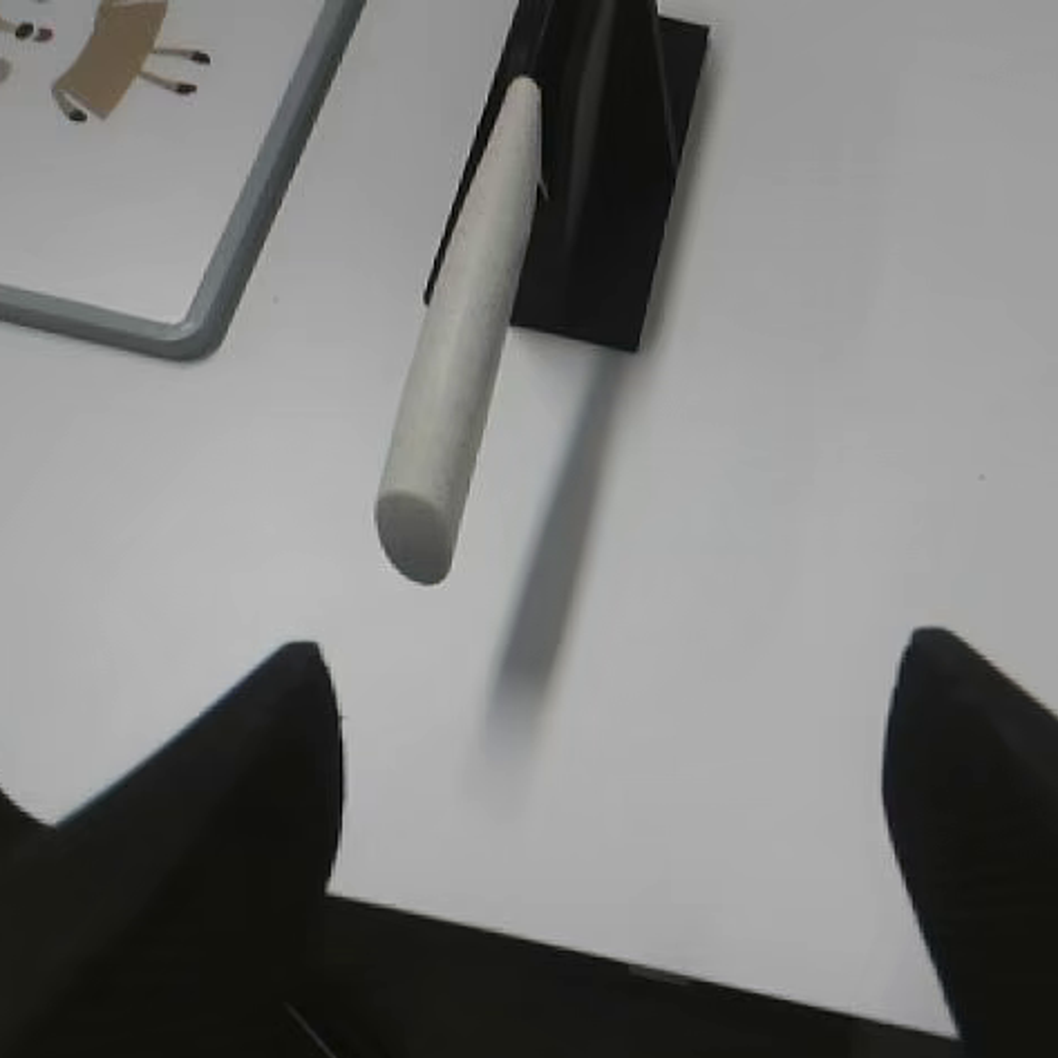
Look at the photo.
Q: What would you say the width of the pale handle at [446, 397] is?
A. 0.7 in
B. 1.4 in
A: A
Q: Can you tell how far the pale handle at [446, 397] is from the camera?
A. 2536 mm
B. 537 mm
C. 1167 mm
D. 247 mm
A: D
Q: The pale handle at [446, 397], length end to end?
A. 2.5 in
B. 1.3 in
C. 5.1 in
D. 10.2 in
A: C
